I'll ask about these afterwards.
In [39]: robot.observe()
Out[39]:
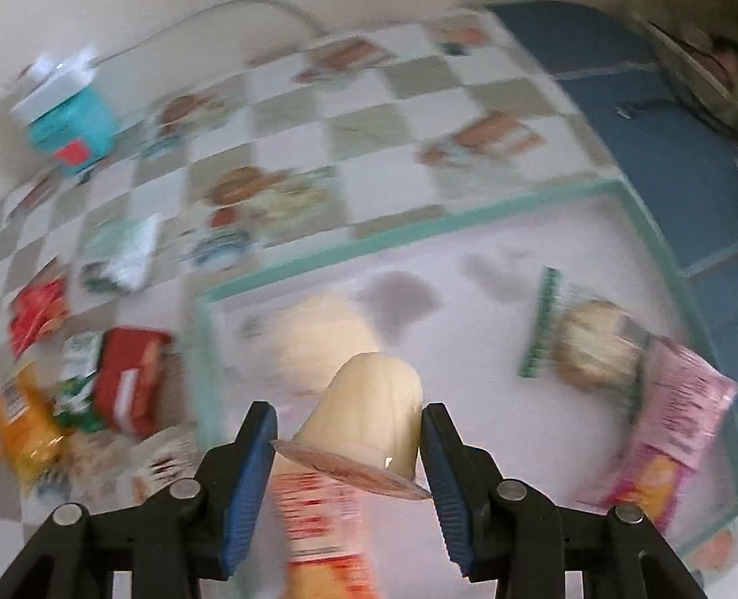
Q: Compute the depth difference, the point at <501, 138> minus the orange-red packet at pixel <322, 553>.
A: Approx. 13.9 cm.
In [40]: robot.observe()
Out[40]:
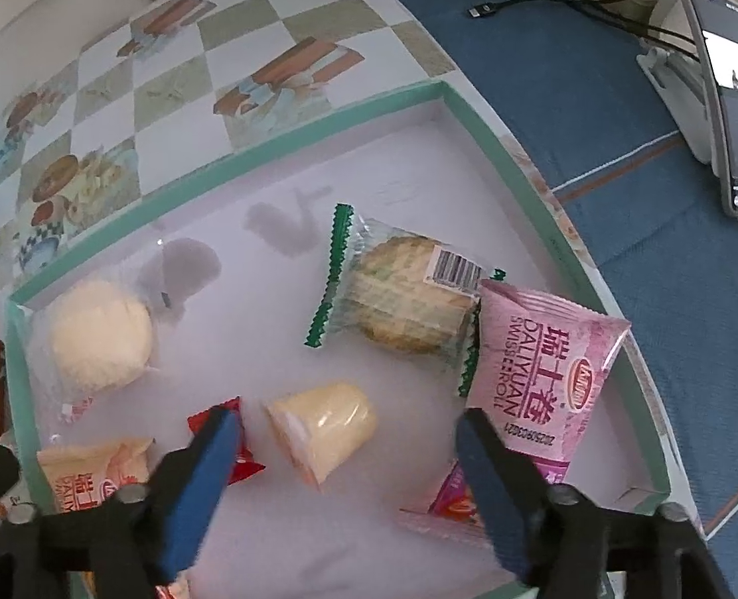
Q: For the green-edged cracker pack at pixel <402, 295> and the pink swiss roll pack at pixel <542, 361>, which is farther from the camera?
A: The green-edged cracker pack.
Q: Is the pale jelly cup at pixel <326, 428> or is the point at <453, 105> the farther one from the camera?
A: The point at <453, 105>.
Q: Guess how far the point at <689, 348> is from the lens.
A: Approx. 17.0 cm.
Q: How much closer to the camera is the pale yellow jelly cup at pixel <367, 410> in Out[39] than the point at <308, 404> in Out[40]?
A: 3.2 cm.
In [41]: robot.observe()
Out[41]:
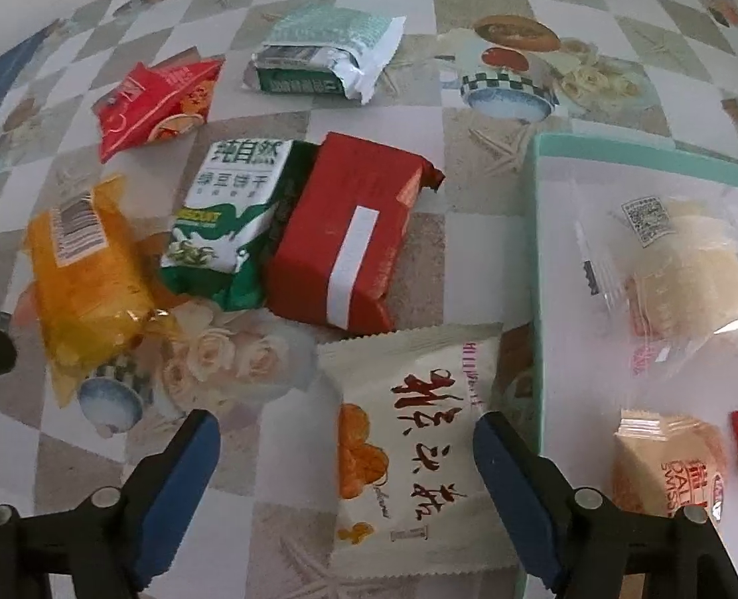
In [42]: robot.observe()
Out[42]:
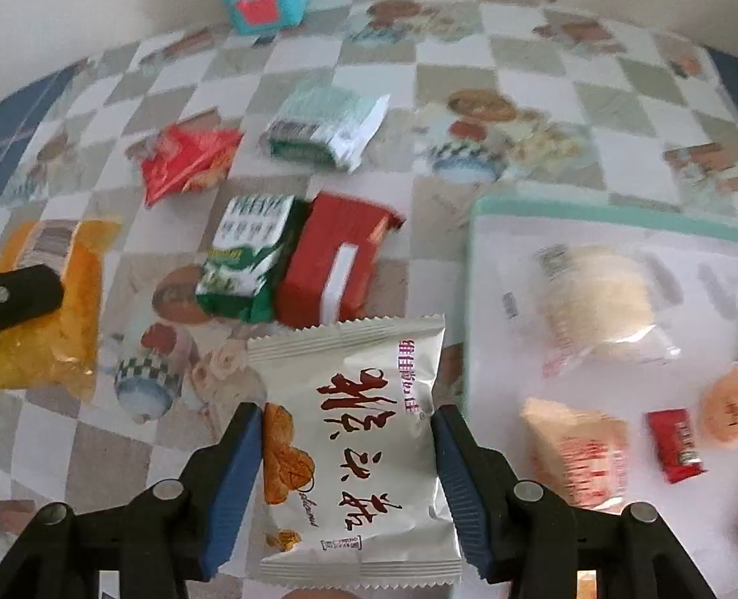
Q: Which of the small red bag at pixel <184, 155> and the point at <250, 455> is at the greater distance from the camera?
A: The small red bag at pixel <184, 155>.
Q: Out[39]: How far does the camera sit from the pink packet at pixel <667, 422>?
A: Approx. 15.8 cm.
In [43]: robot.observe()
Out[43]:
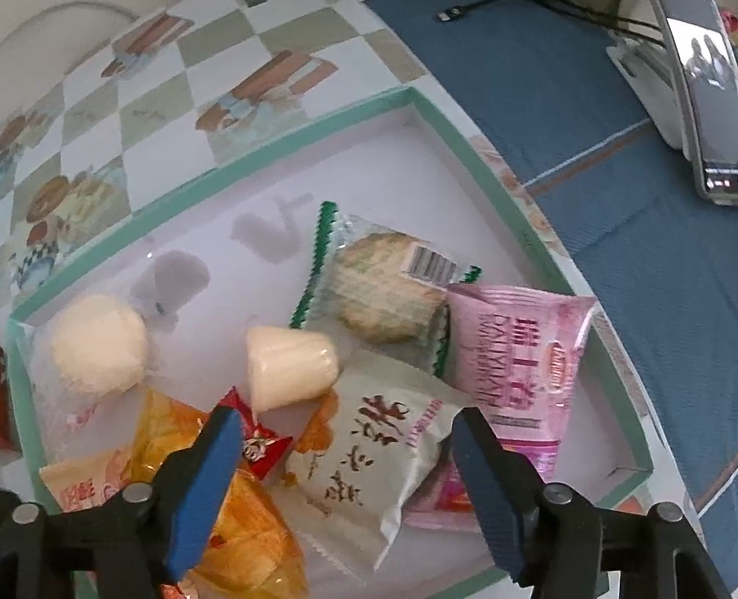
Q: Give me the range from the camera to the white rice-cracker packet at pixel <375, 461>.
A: Approx. 14.9 cm.
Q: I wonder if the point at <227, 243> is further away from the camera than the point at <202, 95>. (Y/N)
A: N.
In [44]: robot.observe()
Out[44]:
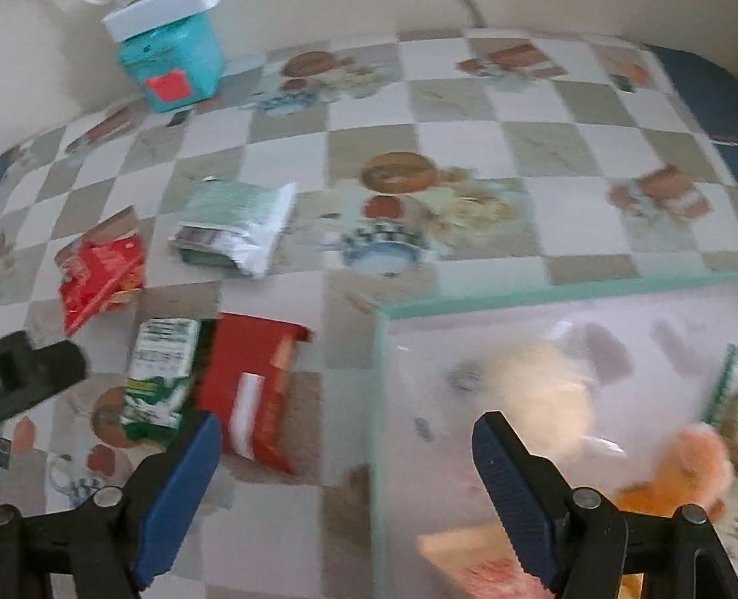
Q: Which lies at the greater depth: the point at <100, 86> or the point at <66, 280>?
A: The point at <100, 86>.
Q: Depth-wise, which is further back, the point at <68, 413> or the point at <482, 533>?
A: The point at <68, 413>.
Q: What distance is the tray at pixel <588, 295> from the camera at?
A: Approx. 19.6 cm.
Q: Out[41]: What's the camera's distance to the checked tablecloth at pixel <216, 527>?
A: Approx. 13.7 cm.
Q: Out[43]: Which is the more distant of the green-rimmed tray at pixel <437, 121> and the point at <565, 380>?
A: The green-rimmed tray at pixel <437, 121>.
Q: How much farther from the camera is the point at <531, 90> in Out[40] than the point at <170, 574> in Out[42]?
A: 17.4 cm.
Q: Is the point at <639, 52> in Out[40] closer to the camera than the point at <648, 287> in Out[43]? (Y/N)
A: N.
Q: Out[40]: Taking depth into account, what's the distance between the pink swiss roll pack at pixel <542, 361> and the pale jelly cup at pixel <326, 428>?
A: Approx. 8.0 cm.
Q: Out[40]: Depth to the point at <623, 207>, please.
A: Approx. 19.6 cm.
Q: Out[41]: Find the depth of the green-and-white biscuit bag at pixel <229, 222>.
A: Approx. 14.8 cm.
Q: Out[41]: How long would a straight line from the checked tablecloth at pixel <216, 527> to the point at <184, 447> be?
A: Approx. 7.8 cm.
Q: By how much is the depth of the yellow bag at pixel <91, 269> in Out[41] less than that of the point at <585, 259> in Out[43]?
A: 6.1 cm.
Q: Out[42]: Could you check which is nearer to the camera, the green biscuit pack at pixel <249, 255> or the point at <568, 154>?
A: The green biscuit pack at pixel <249, 255>.
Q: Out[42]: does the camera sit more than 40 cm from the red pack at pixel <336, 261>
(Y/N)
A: N.
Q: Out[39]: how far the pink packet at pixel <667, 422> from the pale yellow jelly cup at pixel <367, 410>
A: Approx. 16.1 cm.
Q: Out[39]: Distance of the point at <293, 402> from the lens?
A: Approx. 23.0 cm.
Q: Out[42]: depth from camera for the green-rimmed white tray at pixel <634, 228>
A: Approx. 20.4 cm.
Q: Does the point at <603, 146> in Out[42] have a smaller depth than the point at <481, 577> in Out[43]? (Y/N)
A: N.
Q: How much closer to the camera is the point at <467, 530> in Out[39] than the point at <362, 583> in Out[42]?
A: 4.0 cm.
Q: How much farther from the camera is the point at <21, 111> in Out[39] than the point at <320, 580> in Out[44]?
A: 12.3 cm.
